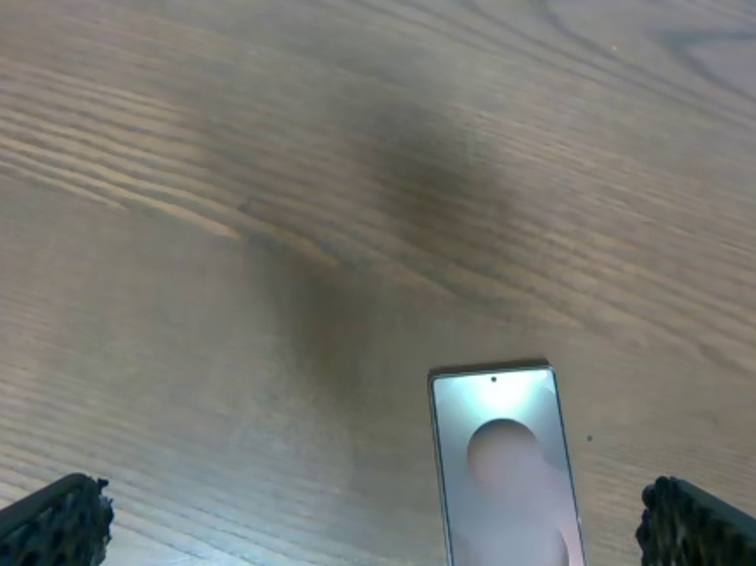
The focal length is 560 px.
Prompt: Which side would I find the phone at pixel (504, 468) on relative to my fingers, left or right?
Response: right

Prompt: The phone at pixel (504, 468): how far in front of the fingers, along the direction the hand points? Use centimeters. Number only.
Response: 17.9

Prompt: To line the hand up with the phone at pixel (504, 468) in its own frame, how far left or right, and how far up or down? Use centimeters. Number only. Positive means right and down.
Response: (7.2, 15.0)

